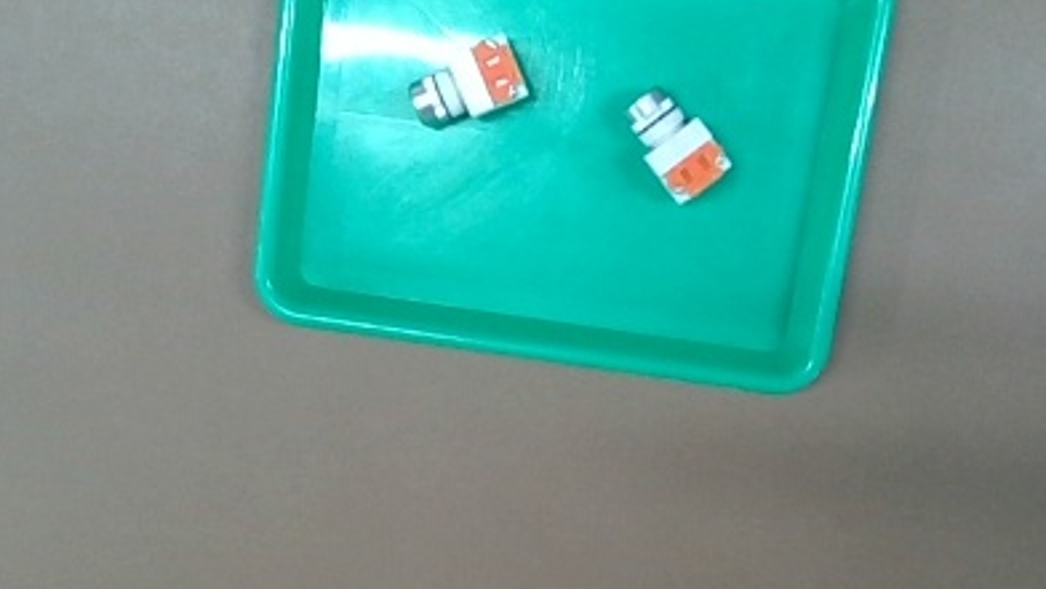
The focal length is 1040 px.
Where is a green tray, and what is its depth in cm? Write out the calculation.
Pixel: (516, 230)
Opposite edges: (272, 93), (861, 176)
Size in pixels = sqrt((861 - 272)**2 + (176 - 93)**2) = 595 px
True size ~ 33.6 cm
Distance = focal length * true size / size in pixels = 1040 * 33.6 / 595 = 58.7 cm
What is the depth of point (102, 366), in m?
0.637
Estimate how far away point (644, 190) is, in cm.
61.1
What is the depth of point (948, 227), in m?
0.611
